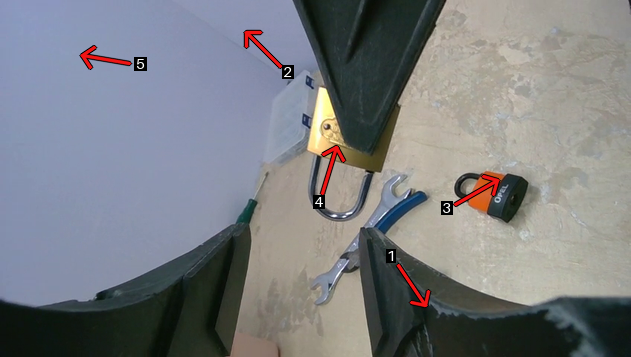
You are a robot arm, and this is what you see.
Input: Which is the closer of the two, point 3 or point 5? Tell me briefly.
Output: Point 3, it seems.
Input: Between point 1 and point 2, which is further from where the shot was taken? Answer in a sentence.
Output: I think point 2.
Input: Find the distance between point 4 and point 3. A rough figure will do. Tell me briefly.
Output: About 25 centimeters apart.
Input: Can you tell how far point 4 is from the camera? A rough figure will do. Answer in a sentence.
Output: It's 14 centimeters away.
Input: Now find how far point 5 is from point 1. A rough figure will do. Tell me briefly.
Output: Straight line: 78 centimeters.
